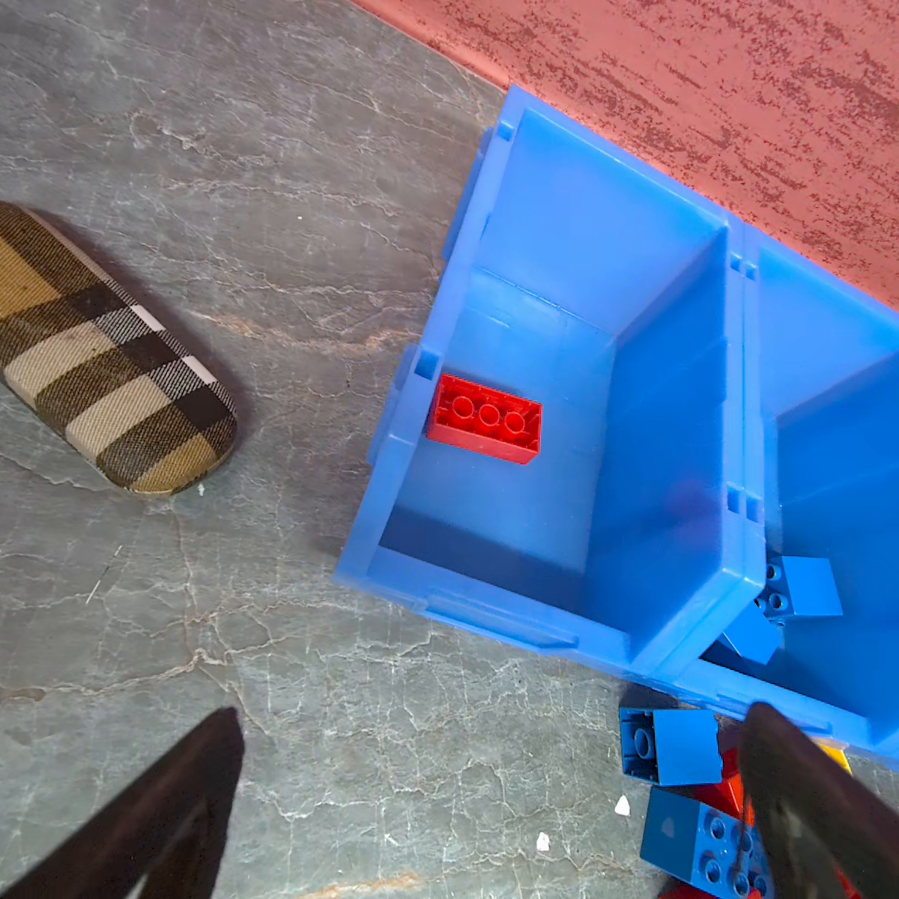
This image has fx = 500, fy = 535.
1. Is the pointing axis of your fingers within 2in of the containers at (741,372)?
no
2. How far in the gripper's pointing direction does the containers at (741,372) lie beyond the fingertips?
about 17.7cm
